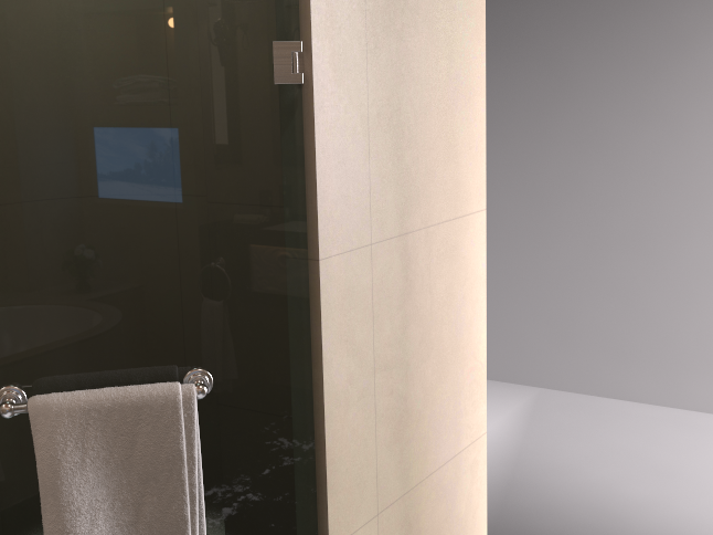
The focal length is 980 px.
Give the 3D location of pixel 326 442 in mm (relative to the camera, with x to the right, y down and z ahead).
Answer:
(-63, 366, 2057)

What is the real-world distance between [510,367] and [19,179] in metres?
2.61

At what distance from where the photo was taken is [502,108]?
4653 mm

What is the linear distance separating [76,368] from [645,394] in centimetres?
276

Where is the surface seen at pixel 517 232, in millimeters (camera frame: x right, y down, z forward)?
(779, -169, 4726)

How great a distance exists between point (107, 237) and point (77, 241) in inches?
6.1

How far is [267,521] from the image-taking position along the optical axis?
503cm

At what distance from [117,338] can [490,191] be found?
6.66ft

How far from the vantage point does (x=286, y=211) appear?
492cm

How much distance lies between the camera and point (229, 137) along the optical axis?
527 centimetres

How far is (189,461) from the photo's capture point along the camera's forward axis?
192 centimetres

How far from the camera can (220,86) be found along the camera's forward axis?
5275 mm

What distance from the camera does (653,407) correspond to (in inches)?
177

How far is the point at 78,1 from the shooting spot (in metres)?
5.13

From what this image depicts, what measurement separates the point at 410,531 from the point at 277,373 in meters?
2.81

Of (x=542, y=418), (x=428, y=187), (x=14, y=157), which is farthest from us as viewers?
(x=14, y=157)

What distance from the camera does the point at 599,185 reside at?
14.6 feet

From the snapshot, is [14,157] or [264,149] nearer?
[14,157]

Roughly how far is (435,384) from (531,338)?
7.91 ft

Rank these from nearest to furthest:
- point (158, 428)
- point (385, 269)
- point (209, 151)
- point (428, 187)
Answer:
point (158, 428)
point (385, 269)
point (428, 187)
point (209, 151)

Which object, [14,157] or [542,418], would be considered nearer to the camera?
[542,418]

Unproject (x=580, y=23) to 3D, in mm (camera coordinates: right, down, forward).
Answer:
(1008, -1097, 4378)
